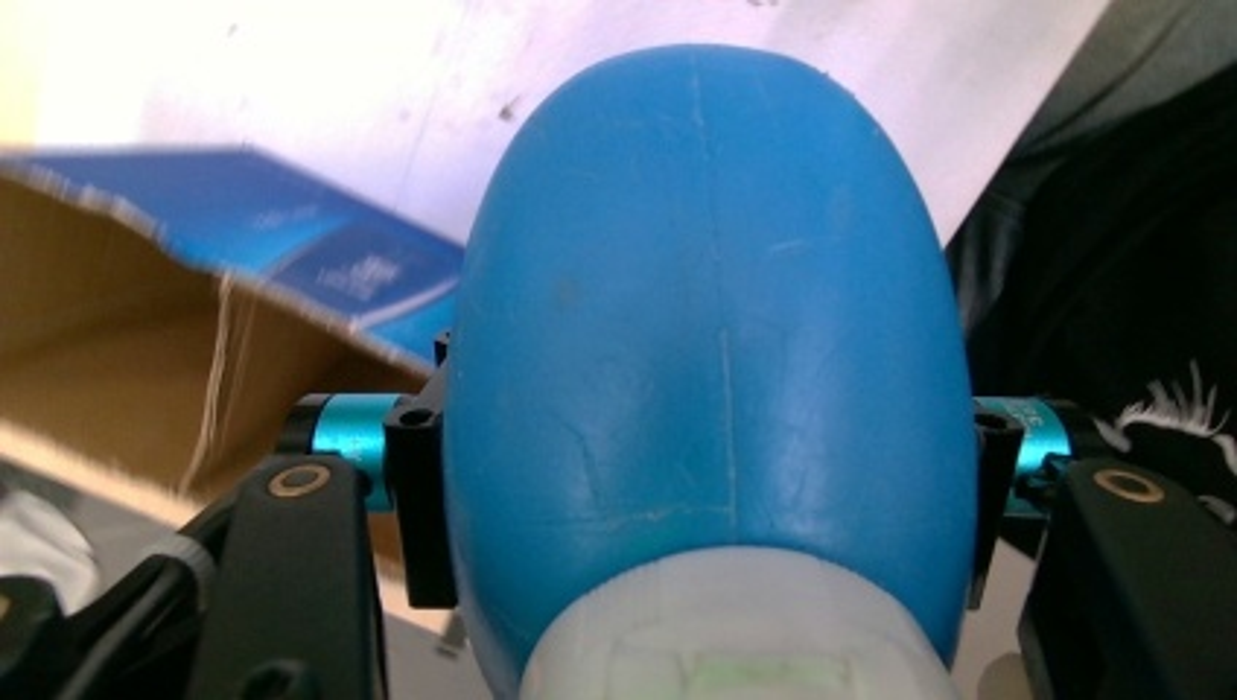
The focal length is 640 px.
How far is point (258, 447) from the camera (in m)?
0.283
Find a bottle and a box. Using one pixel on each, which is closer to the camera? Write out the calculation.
Bottle: pixel (707, 336), depth ≈ 6.9 cm
Box: pixel (176, 307), depth ≈ 35.4 cm
Depths: 6.9 < 35.4
Answer: bottle
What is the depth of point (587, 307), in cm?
7.2
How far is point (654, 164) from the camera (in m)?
0.077
